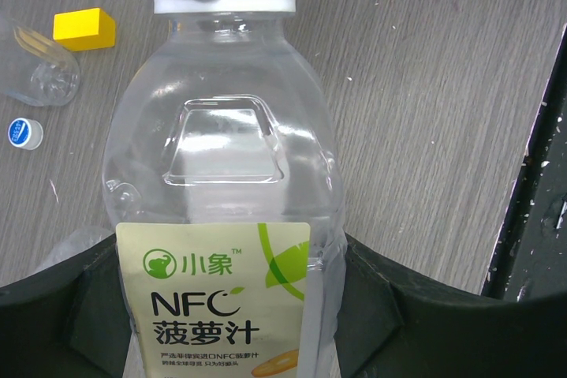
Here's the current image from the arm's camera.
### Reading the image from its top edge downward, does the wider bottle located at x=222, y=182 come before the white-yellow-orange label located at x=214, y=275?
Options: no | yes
yes

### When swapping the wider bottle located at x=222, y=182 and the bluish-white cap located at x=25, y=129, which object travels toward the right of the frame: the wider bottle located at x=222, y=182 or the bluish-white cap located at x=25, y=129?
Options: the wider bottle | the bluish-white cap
the bluish-white cap

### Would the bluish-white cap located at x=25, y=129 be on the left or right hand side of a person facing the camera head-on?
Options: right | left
right

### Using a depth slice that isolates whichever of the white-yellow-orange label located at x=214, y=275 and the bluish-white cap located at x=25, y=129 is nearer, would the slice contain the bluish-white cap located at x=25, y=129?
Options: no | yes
no

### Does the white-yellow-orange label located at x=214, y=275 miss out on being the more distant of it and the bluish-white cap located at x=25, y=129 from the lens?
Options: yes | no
yes

